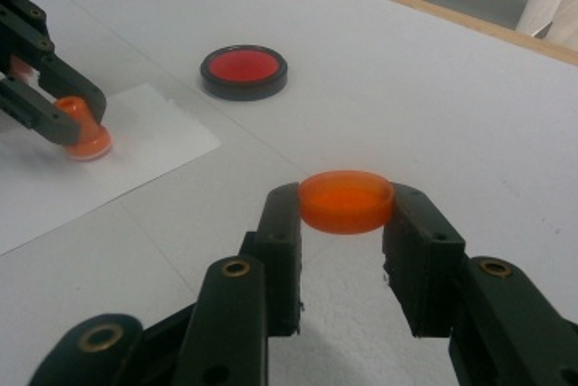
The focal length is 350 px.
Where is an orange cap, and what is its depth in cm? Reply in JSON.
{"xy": [92, 148], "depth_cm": 20.7}
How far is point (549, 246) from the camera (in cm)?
18.3
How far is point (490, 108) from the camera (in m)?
0.273
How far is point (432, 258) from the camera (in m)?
0.072
